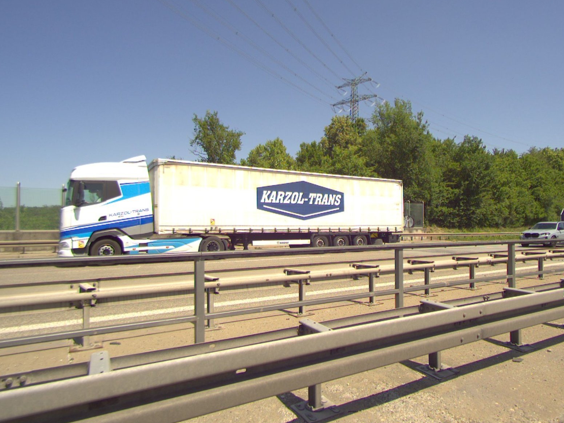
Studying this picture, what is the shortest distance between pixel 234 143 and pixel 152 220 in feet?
105

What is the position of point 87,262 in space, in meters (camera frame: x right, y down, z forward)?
(-6.79, 1.72, 12.78)

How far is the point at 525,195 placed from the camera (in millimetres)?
50495

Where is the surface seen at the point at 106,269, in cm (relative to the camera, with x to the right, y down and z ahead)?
(-523, 167, 1088)

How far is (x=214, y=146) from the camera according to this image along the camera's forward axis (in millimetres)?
52621

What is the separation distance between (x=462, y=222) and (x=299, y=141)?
2231 centimetres

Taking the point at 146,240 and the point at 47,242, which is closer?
the point at 146,240

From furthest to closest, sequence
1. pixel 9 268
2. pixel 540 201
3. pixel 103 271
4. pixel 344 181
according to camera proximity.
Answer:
pixel 540 201 > pixel 344 181 > pixel 9 268 > pixel 103 271

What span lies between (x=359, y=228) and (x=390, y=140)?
2062cm

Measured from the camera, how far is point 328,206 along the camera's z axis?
18.2m

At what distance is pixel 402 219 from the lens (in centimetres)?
2076

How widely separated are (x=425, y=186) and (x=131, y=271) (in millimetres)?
33736

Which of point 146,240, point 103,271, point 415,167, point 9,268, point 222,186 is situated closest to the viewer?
point 103,271

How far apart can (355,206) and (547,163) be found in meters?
69.5

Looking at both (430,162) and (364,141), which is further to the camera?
(430,162)

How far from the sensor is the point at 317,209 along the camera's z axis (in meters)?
17.8

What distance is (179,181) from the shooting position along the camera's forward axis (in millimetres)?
14619

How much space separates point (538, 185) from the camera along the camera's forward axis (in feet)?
186

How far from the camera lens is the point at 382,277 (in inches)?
334

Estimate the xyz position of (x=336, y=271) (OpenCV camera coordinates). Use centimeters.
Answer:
(88, 93, 576)

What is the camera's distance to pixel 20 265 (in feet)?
40.0

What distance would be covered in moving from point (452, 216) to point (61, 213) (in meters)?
38.6

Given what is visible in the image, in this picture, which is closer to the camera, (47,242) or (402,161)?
(47,242)
